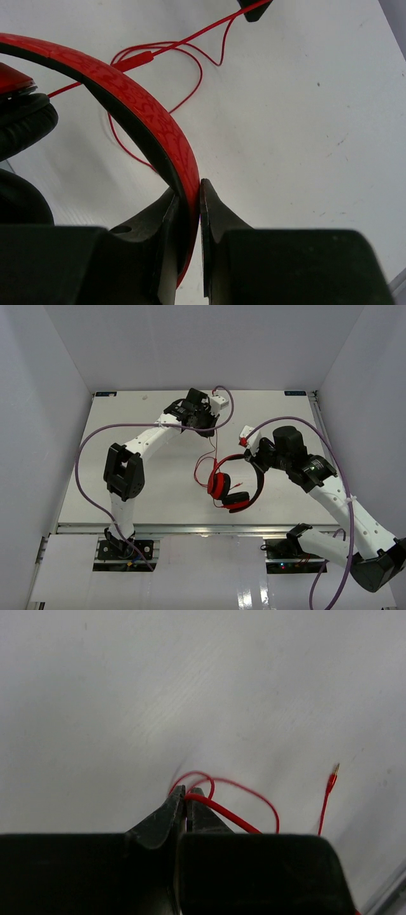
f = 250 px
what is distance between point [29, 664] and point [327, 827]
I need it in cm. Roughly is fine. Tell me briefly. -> Going straight from point [29, 664] to point [327, 827] covers 39 cm.
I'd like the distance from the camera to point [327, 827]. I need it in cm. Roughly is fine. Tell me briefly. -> From the lens, point [327, 827] is about 32 cm away.
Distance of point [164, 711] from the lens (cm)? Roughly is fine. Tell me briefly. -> Measured from the camera, point [164, 711] is 27 cm away.
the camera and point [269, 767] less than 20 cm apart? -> No.
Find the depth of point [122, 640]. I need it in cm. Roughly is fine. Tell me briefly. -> Point [122, 640] sits 26 cm from the camera.
